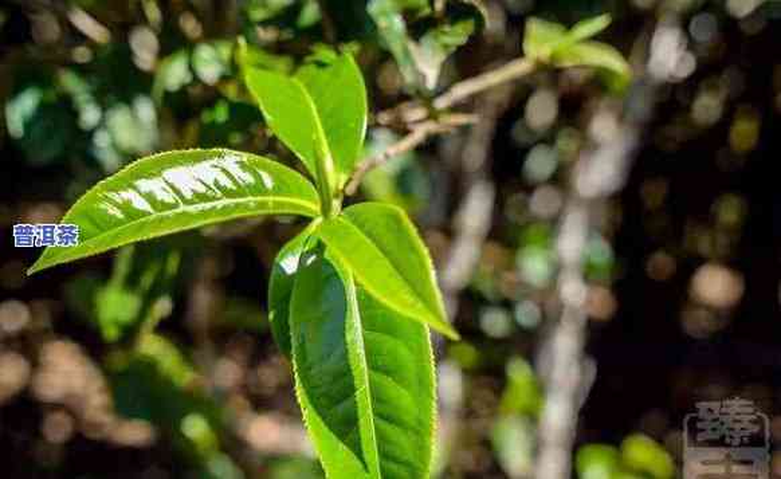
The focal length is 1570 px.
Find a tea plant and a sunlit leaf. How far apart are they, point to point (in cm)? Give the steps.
Tea plant: pixel (332, 262), depth ≈ 45.5 cm
Sunlit leaf: pixel (179, 200), depth ≈ 43.8 cm
Difference in the image plane ≈ 4.6 cm
Depth difference = 45.5 − 43.8 = 1.7 cm
Total distance = √(difference in the image plane² + depth difference²) = √(4.6² + 1.7²) = 4.9 cm
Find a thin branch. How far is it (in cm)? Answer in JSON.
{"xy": [458, 93], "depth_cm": 60.5}
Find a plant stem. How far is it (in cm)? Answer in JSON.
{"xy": [436, 125], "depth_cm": 58.0}
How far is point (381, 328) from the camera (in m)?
0.45
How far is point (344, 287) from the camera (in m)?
0.45
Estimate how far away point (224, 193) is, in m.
0.44
